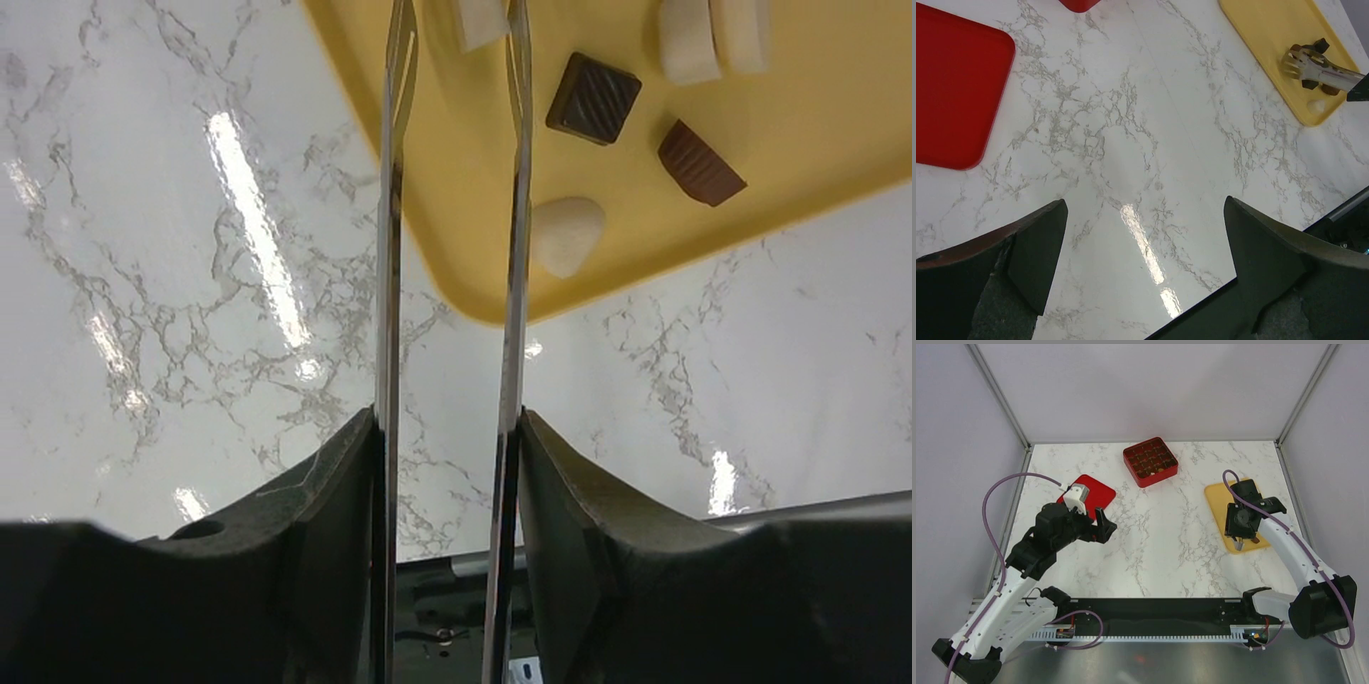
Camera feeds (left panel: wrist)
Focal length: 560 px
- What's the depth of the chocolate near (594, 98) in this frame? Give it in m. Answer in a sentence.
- It's about 0.197 meters away.
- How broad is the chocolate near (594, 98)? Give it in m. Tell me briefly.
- Best guess: 0.027 meters.
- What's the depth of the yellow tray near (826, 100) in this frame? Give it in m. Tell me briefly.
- Looks like 0.211 meters.
